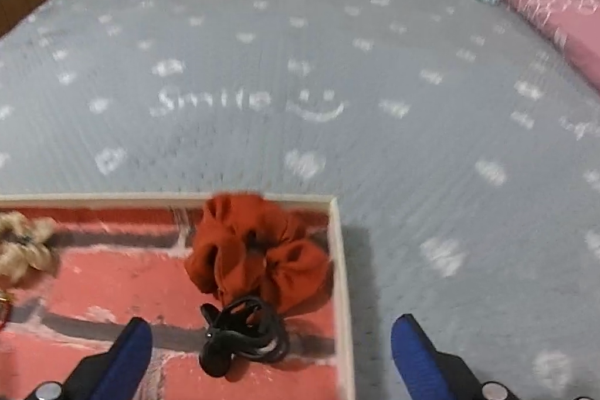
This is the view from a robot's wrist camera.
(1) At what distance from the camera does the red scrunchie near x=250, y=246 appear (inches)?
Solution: About 9.0 inches
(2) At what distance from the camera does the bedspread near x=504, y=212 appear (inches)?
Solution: About 11.7 inches
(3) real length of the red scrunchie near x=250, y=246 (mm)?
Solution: About 91 millimeters
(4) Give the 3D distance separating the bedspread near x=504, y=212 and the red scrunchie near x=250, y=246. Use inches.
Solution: About 9.9 inches
